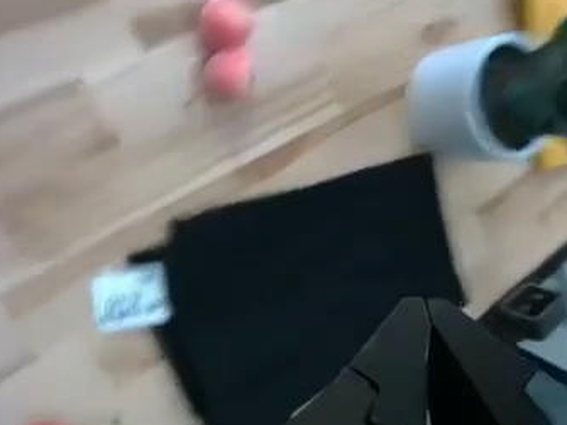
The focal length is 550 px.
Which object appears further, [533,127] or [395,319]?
[533,127]

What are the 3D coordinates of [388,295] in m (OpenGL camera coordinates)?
(0.084, -0.066, -0.429)

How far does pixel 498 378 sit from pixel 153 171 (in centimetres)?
31.4

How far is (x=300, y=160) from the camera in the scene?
0.400m

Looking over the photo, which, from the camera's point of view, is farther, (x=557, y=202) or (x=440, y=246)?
(x=557, y=202)

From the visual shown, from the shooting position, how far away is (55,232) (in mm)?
340

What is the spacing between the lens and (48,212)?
13.30 inches

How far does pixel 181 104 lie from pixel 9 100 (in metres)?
0.091

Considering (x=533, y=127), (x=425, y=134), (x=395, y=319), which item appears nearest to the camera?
(x=395, y=319)

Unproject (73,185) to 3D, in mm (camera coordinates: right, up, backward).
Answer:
(-118, 15, -342)

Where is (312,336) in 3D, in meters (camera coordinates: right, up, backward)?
(0.022, -0.090, -0.399)

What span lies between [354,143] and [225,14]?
0.132m

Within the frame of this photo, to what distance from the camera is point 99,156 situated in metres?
0.346

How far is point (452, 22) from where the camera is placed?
447 mm

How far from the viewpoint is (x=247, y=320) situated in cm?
38.2

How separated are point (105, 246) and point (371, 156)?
7.82 inches

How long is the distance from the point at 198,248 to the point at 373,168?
0.146 m

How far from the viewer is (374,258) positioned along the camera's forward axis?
1.400ft

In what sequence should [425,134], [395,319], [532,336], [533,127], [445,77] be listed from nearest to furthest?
[395,319] → [533,127] → [445,77] → [425,134] → [532,336]

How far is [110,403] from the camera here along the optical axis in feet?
1.182

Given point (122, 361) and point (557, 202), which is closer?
point (122, 361)

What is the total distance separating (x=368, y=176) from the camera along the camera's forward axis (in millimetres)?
422

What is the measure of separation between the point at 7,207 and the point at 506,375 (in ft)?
1.038
